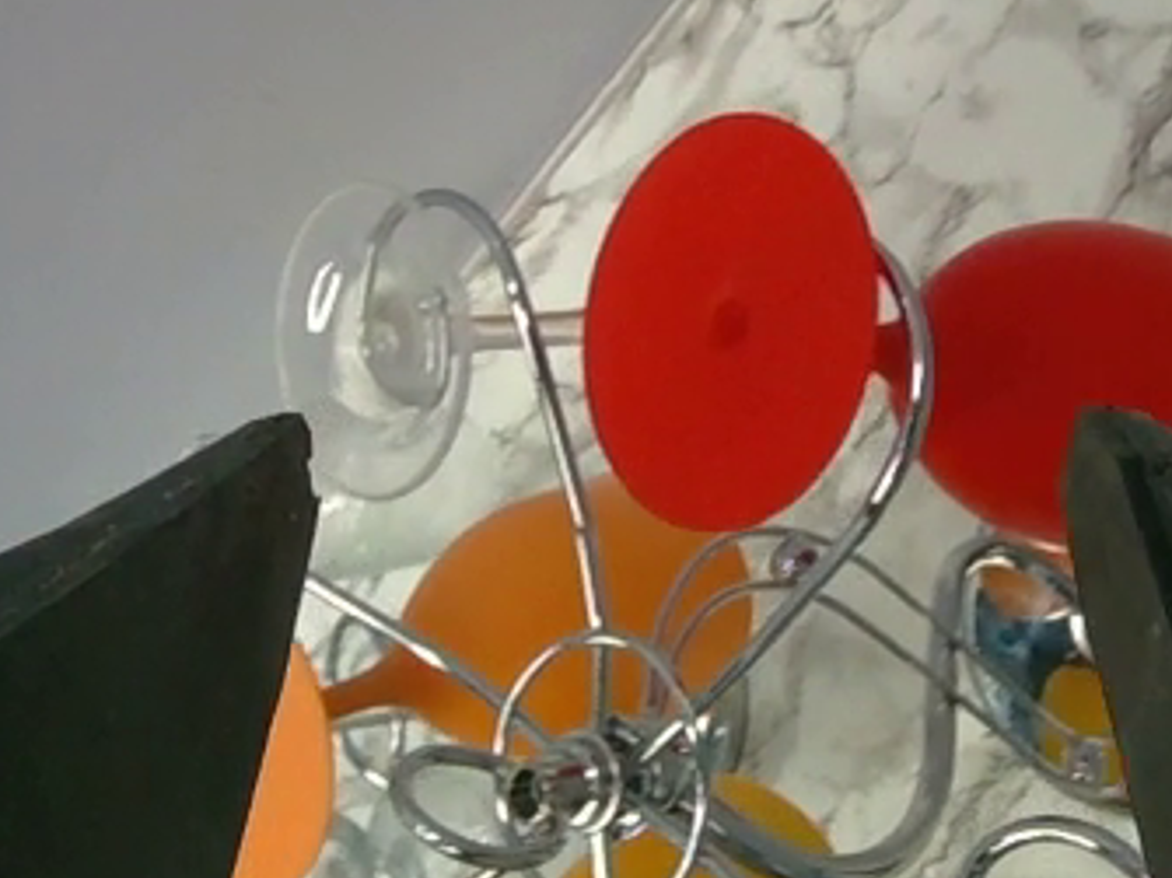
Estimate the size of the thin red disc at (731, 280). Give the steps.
Physical span ≈ 7.4 cm
Opposite edges: (731, 117), (731, 526)
Span in the image = 526 − 117 = 409 px
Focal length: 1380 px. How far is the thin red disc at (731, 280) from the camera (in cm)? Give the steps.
Depth = focal length × physical span / span in the image = 1380 × 7.4 / 409 = 25.0 cm
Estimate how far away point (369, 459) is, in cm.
29.7
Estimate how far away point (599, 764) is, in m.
0.266
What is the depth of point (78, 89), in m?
0.569
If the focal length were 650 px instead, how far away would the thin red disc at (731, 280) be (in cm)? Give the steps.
Depth = focal length × physical span / span in the image = 650 × 7.4 / 409 = 11.8 cm
